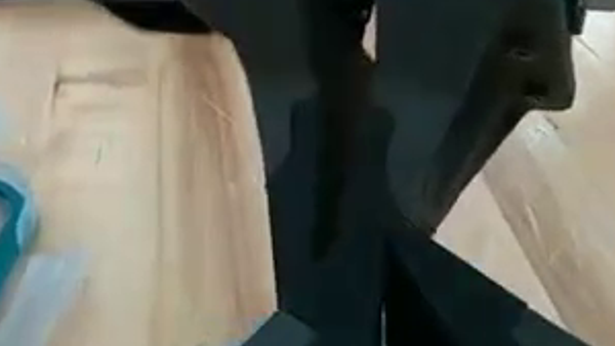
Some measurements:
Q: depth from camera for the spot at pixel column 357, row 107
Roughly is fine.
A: It's 4 inches away.
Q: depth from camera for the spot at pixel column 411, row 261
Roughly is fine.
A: It's 4 inches away.
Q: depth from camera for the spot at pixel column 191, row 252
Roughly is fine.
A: It's 8 inches away.
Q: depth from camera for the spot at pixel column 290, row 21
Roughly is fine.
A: It's 4 inches away.
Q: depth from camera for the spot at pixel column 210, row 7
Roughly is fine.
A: It's 4 inches away.
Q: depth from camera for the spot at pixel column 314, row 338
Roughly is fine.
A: It's 3 inches away.
